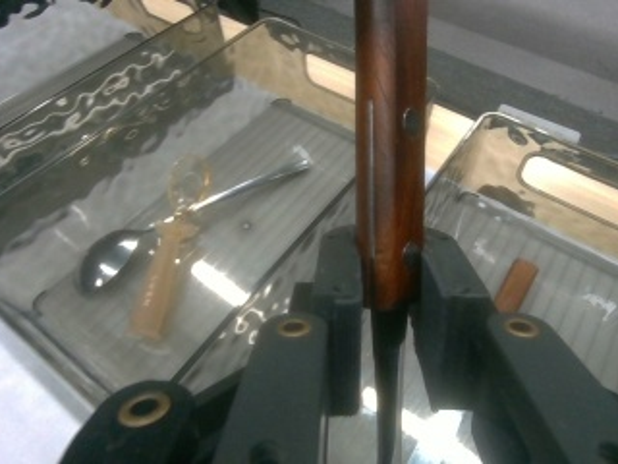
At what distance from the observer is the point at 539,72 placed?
1454mm

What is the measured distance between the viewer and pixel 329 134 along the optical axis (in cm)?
35.9

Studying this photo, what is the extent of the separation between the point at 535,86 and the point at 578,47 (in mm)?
325

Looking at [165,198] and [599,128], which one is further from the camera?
[599,128]

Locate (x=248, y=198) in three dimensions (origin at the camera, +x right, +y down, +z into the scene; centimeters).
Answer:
(-4.5, -2.6, 32.4)

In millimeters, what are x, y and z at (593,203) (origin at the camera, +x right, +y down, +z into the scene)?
(182, -18, 252)

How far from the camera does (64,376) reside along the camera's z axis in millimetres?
252

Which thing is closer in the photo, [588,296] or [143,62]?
[588,296]

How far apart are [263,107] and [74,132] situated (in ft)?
0.487

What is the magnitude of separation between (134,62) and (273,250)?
0.568 ft

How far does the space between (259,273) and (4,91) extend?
12.19 inches

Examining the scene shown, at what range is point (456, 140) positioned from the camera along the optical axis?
1.145ft

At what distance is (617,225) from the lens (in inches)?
9.85

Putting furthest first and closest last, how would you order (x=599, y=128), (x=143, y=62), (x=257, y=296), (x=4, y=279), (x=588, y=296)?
(x=599, y=128)
(x=143, y=62)
(x=4, y=279)
(x=588, y=296)
(x=257, y=296)

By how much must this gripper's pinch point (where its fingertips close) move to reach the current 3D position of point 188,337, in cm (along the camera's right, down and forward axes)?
(-9.2, 5.8, 15.4)

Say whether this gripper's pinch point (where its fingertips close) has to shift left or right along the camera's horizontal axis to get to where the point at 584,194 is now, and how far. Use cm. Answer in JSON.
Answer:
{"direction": "right", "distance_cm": 15.6}

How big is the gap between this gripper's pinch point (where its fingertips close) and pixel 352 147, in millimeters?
250

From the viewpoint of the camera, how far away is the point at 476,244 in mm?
287

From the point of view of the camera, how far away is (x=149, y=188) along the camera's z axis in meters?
0.320

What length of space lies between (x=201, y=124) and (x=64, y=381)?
195 mm

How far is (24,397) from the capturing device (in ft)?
0.832

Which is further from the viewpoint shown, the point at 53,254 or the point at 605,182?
the point at 53,254

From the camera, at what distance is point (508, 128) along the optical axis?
25.4cm

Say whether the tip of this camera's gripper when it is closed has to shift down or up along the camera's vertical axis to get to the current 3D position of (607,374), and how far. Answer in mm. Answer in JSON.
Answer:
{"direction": "down", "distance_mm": 77}

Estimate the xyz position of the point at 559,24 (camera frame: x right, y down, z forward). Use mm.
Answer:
(1019, -848, 1616)

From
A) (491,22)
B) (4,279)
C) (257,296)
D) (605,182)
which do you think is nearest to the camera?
(257,296)

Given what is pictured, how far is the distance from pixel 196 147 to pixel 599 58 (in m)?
1.740
